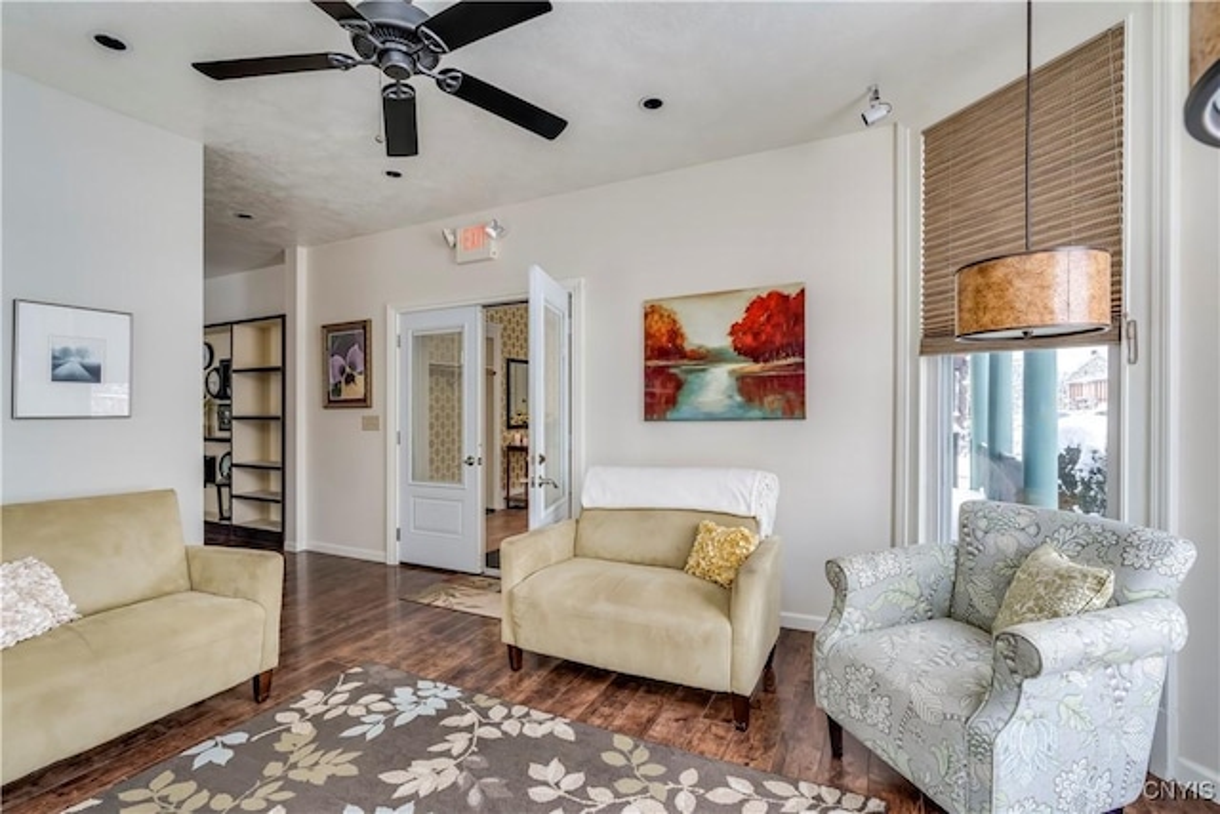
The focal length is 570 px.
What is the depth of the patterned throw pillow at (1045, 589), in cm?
172.0
